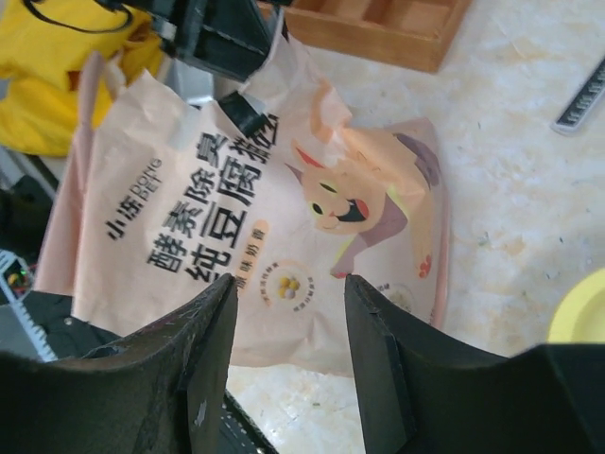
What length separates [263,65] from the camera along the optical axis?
0.842 ft

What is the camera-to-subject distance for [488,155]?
1.165 ft

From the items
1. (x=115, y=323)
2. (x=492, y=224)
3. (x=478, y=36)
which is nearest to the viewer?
(x=115, y=323)

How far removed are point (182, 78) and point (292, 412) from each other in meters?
0.402

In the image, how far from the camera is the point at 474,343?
0.311m

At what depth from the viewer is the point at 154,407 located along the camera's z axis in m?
0.060

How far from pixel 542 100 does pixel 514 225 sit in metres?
0.132

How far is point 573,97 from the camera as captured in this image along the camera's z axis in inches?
13.47

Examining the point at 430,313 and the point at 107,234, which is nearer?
the point at 107,234

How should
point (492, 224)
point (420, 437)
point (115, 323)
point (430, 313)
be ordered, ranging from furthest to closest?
point (492, 224), point (430, 313), point (115, 323), point (420, 437)

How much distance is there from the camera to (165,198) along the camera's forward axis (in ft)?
0.738

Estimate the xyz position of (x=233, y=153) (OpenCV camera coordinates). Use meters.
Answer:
(-0.043, -0.048, 0.234)

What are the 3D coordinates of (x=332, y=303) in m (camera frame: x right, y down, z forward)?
(0.019, 0.047, 0.239)

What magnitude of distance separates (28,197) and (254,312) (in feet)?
1.445

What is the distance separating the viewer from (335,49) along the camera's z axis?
43.5cm

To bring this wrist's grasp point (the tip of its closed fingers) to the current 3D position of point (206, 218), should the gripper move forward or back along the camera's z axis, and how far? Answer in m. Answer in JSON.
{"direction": "forward", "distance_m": 0.076}

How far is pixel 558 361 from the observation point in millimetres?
35

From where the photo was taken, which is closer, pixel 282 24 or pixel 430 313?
pixel 282 24

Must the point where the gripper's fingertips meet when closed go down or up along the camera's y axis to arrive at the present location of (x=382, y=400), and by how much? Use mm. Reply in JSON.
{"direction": "down", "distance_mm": 21}

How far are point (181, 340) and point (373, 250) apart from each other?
0.190 meters

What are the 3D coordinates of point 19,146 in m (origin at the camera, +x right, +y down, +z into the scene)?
(-0.392, -0.116, 0.507)

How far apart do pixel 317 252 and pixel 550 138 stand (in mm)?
267

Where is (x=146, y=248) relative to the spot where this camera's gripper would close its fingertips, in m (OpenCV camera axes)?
(-0.088, -0.009, 0.069)

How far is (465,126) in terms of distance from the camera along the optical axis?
37.0 cm

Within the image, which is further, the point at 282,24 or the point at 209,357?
the point at 282,24

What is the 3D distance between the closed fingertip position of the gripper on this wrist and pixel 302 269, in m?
0.087

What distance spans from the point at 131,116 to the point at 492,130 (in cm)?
32.3
